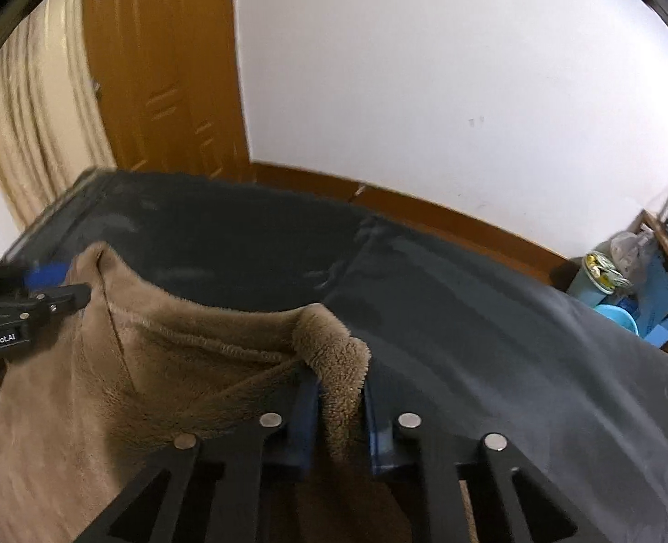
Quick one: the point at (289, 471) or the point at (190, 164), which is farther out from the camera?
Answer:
the point at (190, 164)
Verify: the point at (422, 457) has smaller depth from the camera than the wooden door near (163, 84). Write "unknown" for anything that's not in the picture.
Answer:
yes
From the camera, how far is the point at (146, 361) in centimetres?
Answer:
about 12.1 cm
